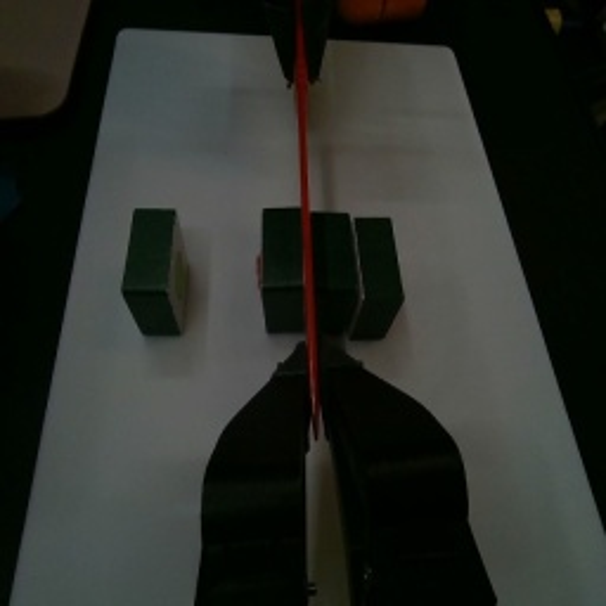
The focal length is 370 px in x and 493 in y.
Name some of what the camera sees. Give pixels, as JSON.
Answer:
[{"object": "sushi roll", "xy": [289, 266]}, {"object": "white board", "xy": [472, 166]}]

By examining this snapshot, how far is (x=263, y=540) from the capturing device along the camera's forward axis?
7.1 cm

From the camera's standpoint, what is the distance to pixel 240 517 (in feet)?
0.23
